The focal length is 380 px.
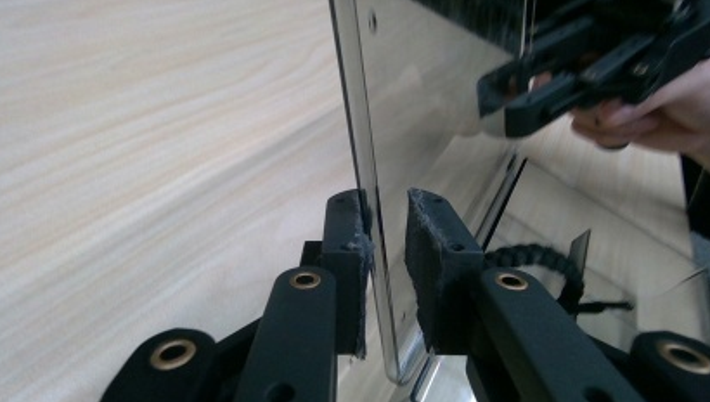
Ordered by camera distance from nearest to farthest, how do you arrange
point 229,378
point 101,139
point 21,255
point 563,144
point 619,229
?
point 229,378 < point 21,255 < point 101,139 < point 619,229 < point 563,144

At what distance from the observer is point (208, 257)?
0.603ft

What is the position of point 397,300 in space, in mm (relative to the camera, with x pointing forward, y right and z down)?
(112, 13, 30)

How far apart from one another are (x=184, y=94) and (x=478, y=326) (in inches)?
9.85

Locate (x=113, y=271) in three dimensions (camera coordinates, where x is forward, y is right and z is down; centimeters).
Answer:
(16.6, -10.8, 3.1)

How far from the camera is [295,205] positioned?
22.1cm

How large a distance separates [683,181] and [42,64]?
1.914 feet

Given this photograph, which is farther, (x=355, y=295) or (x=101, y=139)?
(x=101, y=139)

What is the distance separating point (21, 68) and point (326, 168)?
0.198m

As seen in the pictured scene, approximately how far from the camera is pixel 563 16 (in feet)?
0.776

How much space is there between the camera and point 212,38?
0.311 meters

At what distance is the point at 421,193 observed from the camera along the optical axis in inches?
4.27

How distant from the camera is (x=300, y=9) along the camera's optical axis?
15.55 inches

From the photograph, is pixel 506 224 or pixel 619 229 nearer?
pixel 506 224

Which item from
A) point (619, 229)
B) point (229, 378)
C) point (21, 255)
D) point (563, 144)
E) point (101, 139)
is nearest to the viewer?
point (229, 378)

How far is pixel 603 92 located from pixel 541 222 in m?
0.111

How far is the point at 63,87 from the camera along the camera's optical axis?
0.749ft

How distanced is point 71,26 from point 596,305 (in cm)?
41.1

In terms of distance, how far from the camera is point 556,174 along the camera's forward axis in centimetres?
33.2

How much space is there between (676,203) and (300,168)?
36.4 centimetres

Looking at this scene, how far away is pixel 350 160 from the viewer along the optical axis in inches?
10.30

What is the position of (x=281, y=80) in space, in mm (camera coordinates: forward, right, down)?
(301, -59, -97)

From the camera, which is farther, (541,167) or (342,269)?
(541,167)
